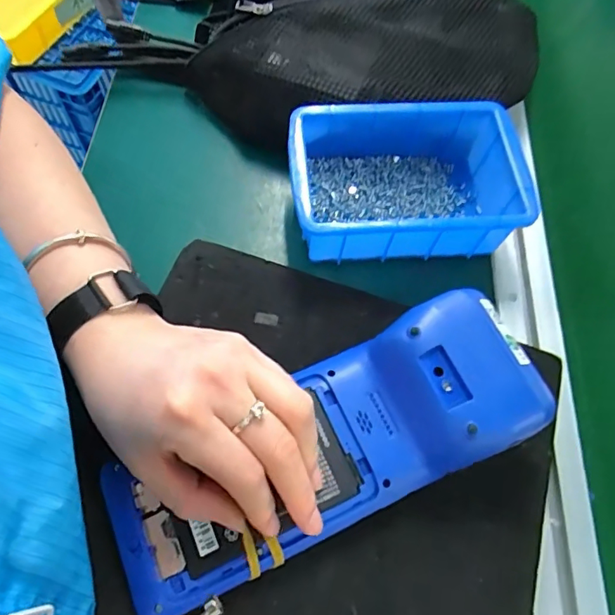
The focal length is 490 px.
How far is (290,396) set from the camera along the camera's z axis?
0.760 ft

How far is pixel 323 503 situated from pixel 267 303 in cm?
12.2

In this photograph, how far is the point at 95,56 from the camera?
370 mm

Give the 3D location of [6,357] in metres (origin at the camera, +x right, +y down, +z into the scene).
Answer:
(-0.121, 0.020, 0.198)

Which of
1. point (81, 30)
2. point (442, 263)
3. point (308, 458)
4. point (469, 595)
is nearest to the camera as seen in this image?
point (308, 458)

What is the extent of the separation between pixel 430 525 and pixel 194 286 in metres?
0.195

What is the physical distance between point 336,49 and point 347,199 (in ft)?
0.358

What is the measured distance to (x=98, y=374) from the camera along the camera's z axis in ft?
0.764

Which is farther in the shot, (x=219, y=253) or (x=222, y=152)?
(x=222, y=152)

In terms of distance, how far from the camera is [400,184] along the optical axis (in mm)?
357

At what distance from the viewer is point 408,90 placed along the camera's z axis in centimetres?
33.6

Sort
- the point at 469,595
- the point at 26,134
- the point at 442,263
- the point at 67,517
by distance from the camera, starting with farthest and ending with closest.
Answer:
the point at 442,263 > the point at 26,134 > the point at 469,595 > the point at 67,517

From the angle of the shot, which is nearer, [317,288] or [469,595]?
[469,595]

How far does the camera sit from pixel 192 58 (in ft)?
1.232

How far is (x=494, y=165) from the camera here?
0.355 metres

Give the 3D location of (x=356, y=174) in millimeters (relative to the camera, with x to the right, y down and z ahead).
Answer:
(35, -97, 356)

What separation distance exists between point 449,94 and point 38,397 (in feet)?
1.040

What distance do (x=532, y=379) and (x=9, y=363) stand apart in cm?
24.3

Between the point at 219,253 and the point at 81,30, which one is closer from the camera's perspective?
the point at 219,253

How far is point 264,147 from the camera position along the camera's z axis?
0.363 metres

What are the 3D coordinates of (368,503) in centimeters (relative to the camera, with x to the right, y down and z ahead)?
(3.1, 9.8, 25.4)

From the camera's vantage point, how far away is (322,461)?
260mm

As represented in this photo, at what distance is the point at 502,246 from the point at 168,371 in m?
0.242
